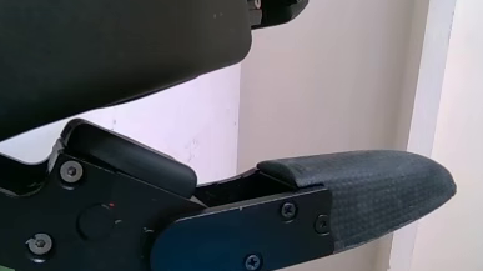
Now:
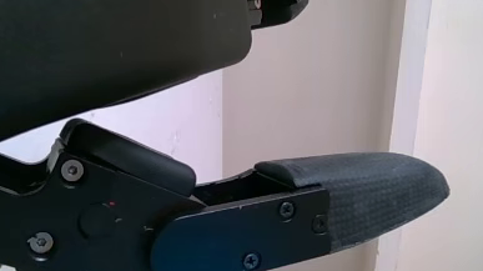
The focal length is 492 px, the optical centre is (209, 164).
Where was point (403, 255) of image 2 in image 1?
[414, 270]
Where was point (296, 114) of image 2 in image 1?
[311, 124]
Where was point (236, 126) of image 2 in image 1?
[250, 134]
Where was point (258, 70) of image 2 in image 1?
[275, 79]
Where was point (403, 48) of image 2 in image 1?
[423, 61]
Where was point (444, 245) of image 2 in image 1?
[456, 261]
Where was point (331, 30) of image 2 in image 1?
[349, 41]
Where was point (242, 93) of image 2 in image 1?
[258, 100]
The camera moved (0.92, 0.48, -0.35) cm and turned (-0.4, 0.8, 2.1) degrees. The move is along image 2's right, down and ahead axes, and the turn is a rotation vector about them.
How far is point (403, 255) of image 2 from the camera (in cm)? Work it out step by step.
Same point in image 1: (414, 270)
Lens distortion: small
With the camera's turn undone = (414, 270) rotated by (0.4, -0.8, -2.1) degrees = (409, 258)
Shift in x = 409 − 403 = 6 px, too small to triangulate
Depth by eye ≈ 88.1 cm
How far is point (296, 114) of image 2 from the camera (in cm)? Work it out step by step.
Same point in image 1: (311, 124)
Lens distortion: small
With the camera's turn undone = (311, 124) rotated by (0.4, -0.8, -2.1) degrees = (302, 117)
Shift in x = 302 − 296 = 6 px, too small to triangulate
Depth by eye ≈ 79.0 cm
